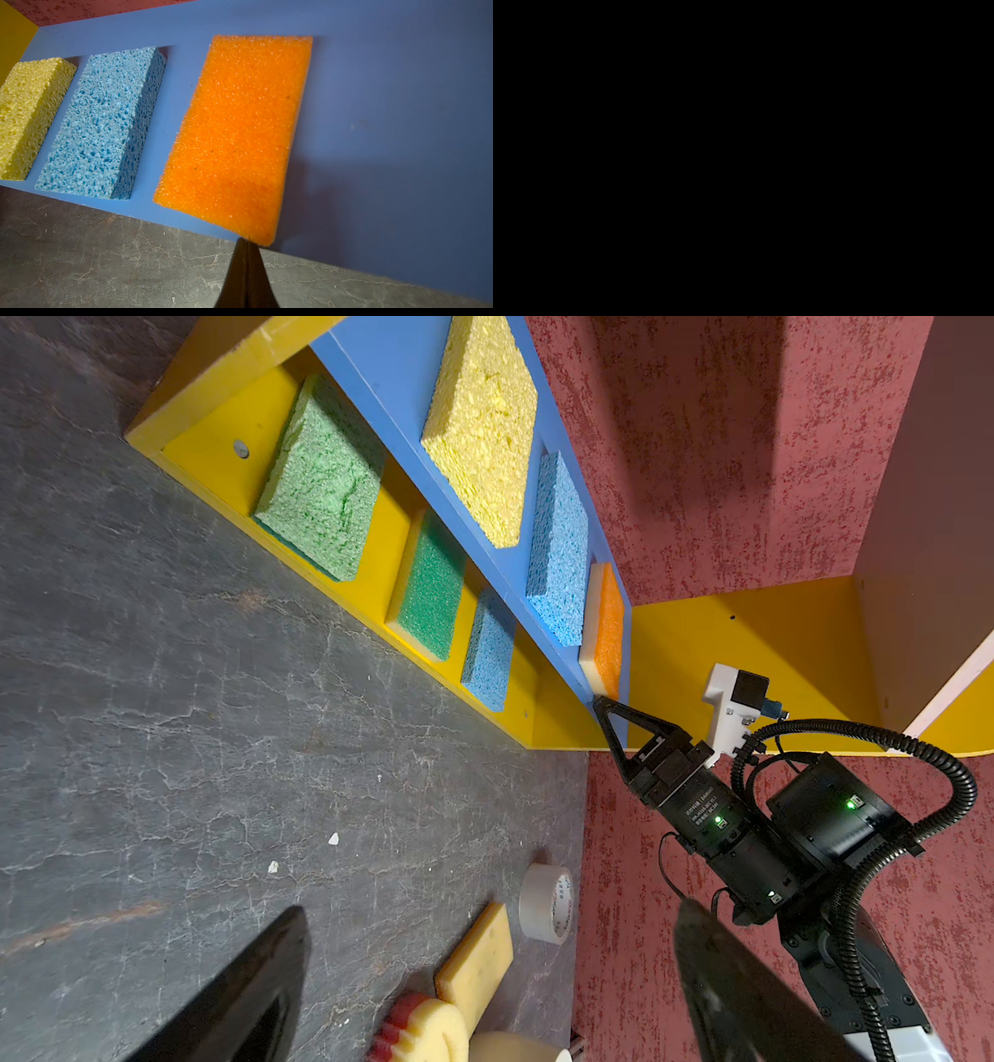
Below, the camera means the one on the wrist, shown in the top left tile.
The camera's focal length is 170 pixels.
1. Is the orange sponge at [234, 134]'s width under 3 centimetres?
1: No
2: Yes
1
2. what depth is the blue sponge at [101, 122] at
1: 4.7 centimetres
2: 13.4 centimetres
3: 8.0 centimetres
2
3. How long is the orange sponge at [234, 134] in reality?
1: 19.0 centimetres
2: 3.7 centimetres
3: 11.0 centimetres
4: 6.4 centimetres
3
